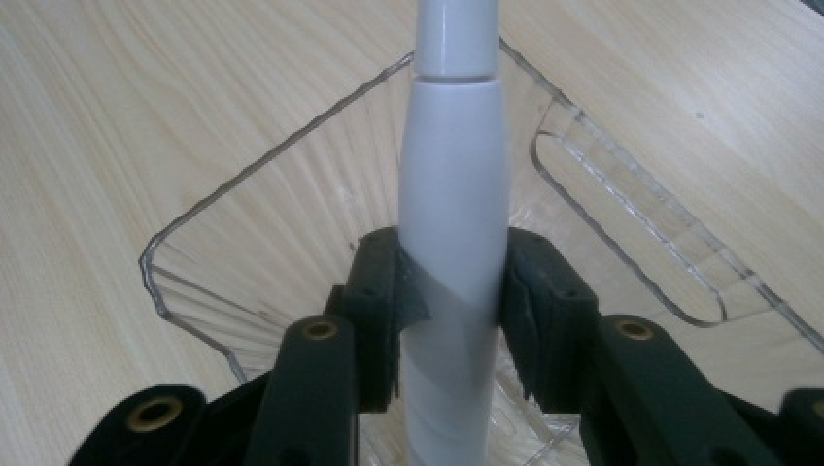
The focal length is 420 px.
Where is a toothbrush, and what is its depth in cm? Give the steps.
Location: (453, 222)
Opposite edges: (399, 233), (506, 233)
Apparent span = 506 - 399 = 107 px
Physical span ≈ 2.2 cm
Distance = focal length · physical span / apparent span = 420 · 2.2 / 107 = 8.6 cm
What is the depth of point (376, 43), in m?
0.244
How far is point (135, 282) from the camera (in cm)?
19.7
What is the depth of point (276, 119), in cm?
22.7
